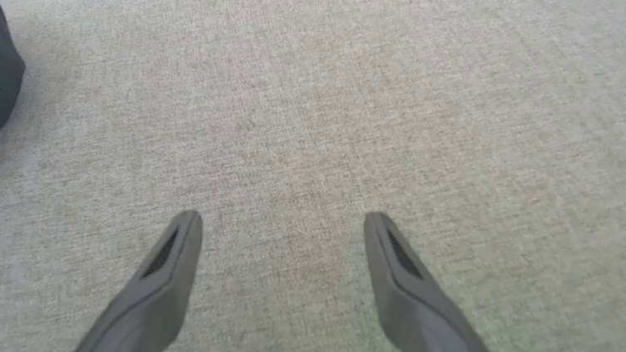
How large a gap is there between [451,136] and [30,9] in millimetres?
225

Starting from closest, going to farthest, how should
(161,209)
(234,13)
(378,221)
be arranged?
(378,221) → (161,209) → (234,13)

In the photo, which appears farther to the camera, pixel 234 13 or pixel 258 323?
pixel 234 13

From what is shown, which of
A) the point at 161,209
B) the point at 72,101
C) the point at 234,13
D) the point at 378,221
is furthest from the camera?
the point at 234,13

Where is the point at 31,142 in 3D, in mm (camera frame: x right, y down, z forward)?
(-104, -12, 143)

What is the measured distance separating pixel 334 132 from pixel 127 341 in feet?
0.31

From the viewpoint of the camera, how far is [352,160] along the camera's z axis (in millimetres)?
136

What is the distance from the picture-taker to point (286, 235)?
121 mm

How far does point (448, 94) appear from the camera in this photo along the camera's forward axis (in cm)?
15.4

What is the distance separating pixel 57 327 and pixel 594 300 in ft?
0.47

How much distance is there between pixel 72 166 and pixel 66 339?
0.193ft

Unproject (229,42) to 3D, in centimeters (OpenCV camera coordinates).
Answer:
(-3.6, -5.8, 17.5)

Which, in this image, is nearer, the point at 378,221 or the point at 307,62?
the point at 378,221

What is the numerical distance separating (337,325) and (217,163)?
64 millimetres

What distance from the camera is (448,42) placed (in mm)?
173

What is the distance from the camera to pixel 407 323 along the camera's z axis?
0.08 metres

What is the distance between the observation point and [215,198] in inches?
5.05

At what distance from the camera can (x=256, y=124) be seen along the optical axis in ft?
0.48

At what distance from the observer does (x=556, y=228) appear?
12.2cm

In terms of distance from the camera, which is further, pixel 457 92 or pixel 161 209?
pixel 457 92

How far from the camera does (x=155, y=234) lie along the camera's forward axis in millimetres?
121

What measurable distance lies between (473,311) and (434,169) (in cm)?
4.5

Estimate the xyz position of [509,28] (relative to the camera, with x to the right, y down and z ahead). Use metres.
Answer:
(0.084, -0.063, 0.180)
